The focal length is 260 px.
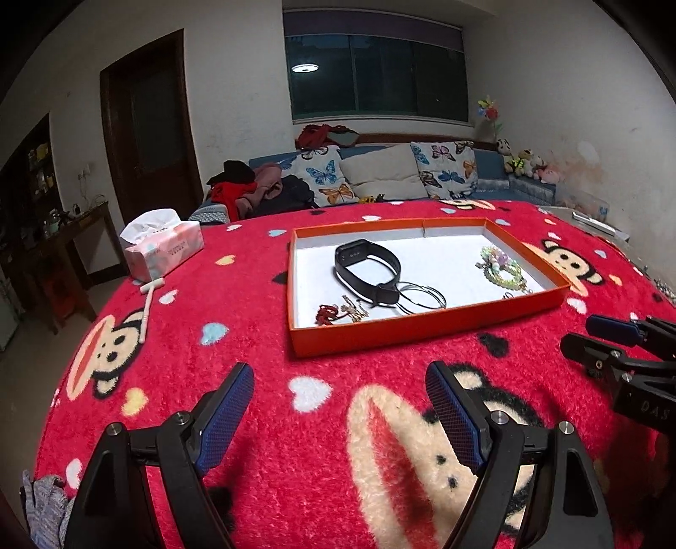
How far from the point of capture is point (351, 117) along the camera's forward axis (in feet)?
6.814

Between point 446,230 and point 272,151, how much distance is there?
1.840 m

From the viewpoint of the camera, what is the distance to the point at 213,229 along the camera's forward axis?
0.483 m

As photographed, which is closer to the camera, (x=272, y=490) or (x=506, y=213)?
(x=272, y=490)

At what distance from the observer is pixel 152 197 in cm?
175.0

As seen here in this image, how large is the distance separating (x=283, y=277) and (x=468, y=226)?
28.3 centimetres

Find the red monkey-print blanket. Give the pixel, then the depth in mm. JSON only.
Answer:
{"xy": [321, 422], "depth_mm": 151}

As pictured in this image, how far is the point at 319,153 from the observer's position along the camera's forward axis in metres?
1.607

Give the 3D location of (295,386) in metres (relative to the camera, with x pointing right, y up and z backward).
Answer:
(-0.031, -0.067, -0.176)

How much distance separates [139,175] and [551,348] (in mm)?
2704

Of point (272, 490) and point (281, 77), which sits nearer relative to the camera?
point (272, 490)

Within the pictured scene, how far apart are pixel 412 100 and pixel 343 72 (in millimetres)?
836

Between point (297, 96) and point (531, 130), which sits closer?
point (531, 130)

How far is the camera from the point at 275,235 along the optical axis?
0.408 metres

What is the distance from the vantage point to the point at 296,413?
0.517 feet

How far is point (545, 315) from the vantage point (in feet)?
0.698

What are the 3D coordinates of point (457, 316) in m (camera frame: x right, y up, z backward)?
(0.095, -0.018, -0.192)

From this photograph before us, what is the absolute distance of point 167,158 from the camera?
1658 mm
